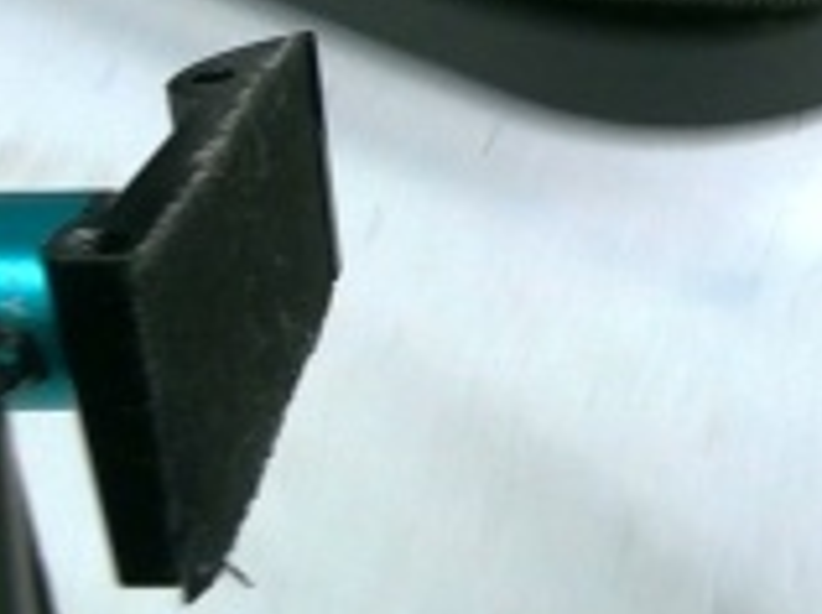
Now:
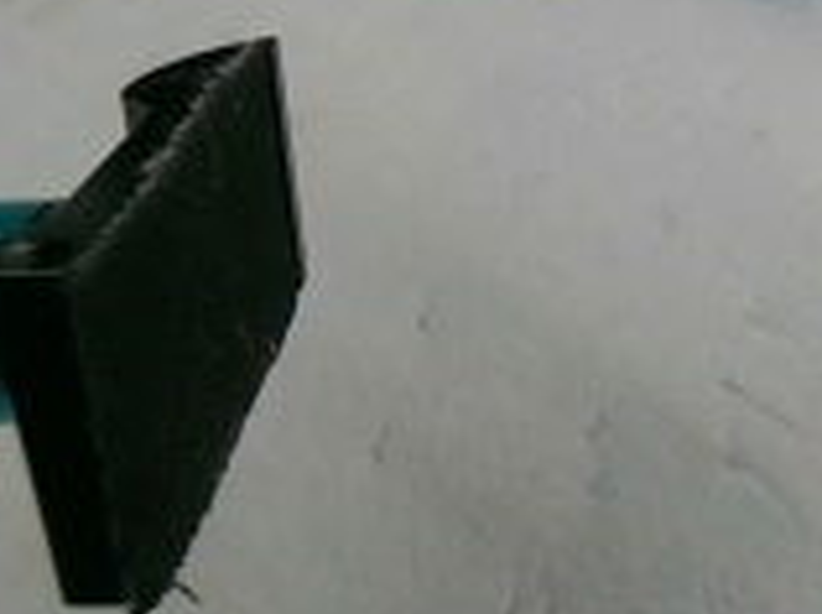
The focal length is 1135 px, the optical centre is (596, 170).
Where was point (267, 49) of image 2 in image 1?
on the gripper
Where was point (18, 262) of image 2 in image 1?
on the gripper
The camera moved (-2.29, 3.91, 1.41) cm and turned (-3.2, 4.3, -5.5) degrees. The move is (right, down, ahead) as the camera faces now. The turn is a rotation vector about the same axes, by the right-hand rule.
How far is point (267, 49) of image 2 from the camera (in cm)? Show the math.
Match in image 1: it moves with the camera, so can't triangulate
Depth ≈ 10.7 cm
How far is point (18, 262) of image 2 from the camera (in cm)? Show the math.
Match in image 1: it moves with the camera, so can't triangulate
Depth ≈ 7.2 cm
